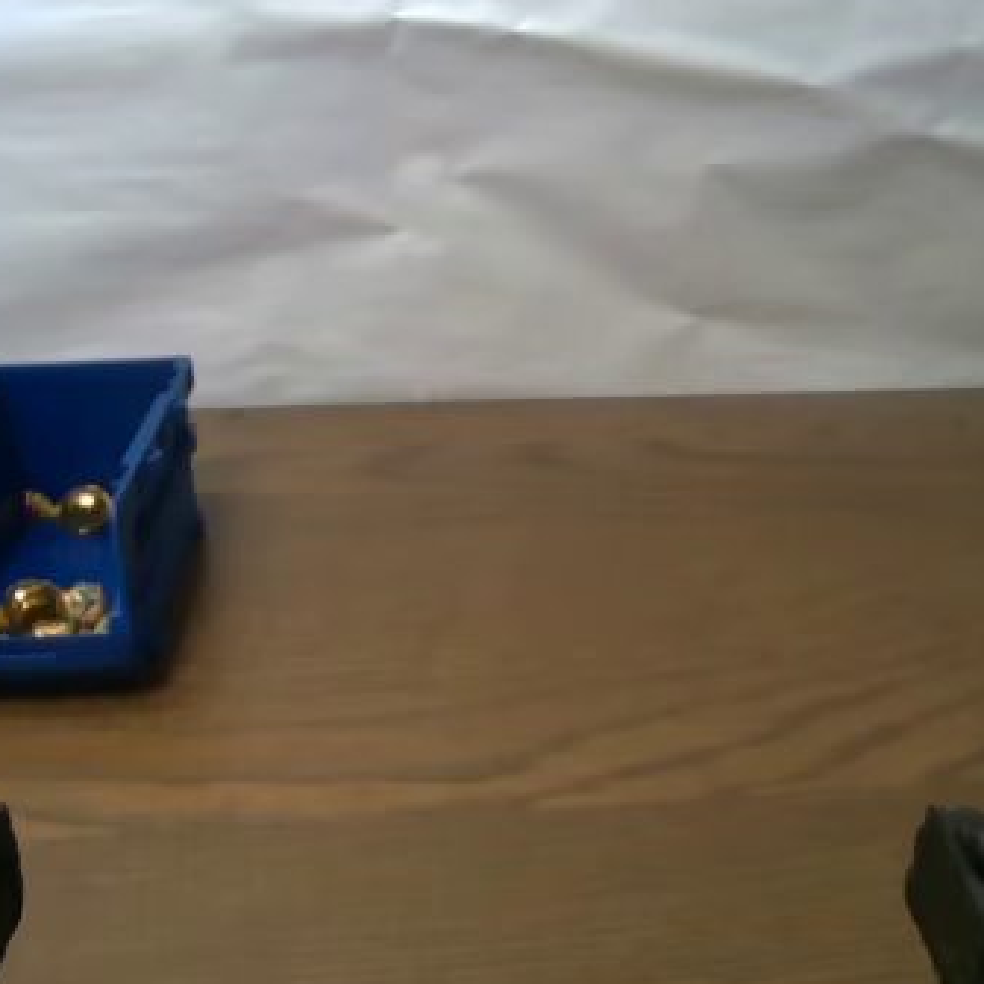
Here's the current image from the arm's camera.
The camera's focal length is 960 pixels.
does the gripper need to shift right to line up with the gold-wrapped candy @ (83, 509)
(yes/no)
No.
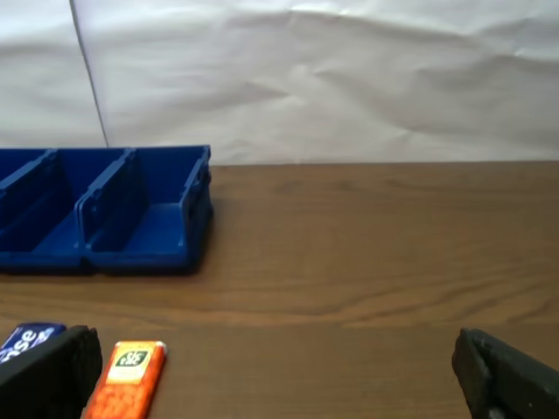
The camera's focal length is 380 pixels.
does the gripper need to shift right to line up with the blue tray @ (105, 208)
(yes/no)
No.
